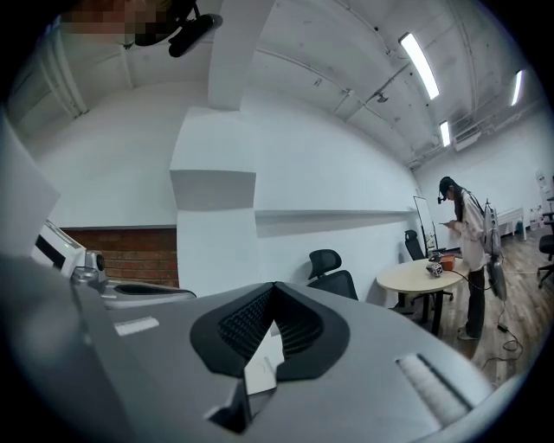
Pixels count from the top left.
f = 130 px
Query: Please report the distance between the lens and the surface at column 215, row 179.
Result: Close to 22.6 in.
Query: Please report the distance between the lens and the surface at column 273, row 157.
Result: Close to 36.9 in.
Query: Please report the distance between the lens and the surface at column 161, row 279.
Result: Close to 24.1 in.
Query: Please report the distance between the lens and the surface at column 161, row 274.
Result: Close to 24.3 in.
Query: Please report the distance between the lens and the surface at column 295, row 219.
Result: Close to 40.9 in.
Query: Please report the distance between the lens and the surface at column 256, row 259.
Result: Close to 26.4 in.
